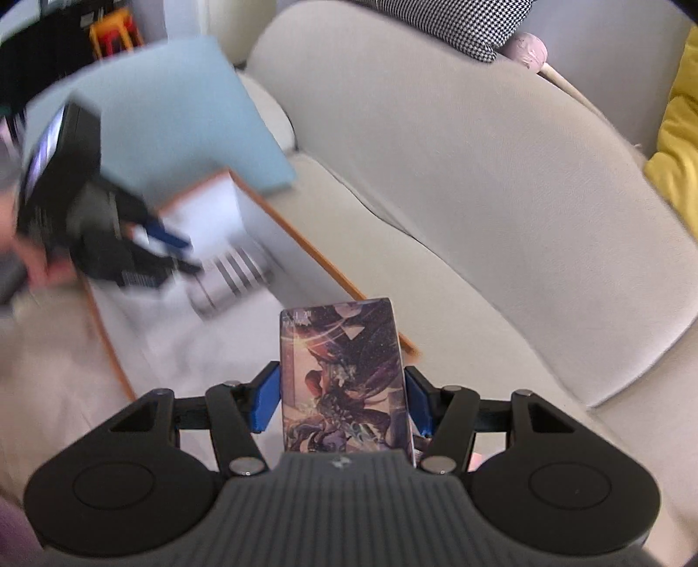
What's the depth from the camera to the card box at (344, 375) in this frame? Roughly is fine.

12 cm.

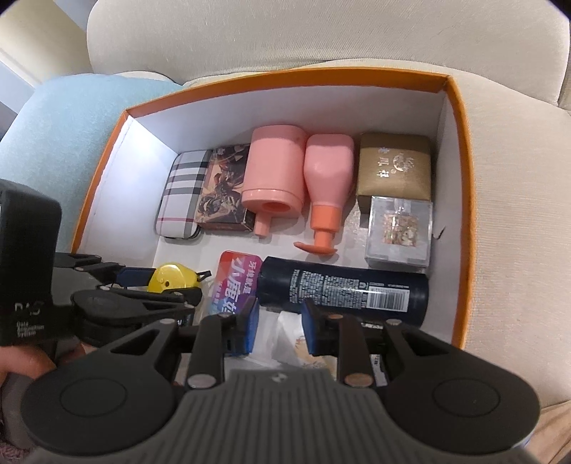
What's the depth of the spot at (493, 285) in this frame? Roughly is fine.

19 cm.

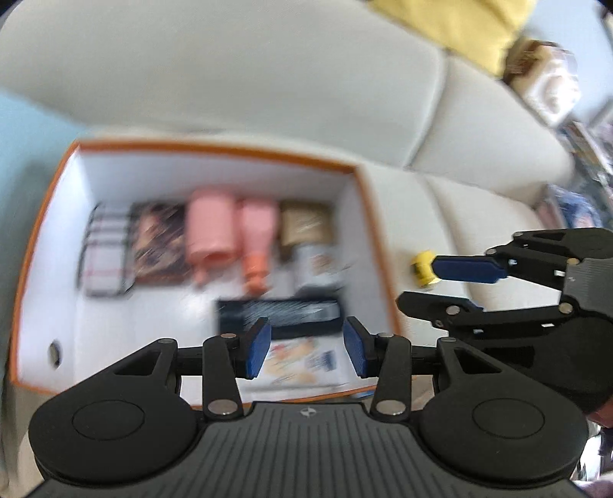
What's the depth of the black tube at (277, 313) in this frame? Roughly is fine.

28 cm.

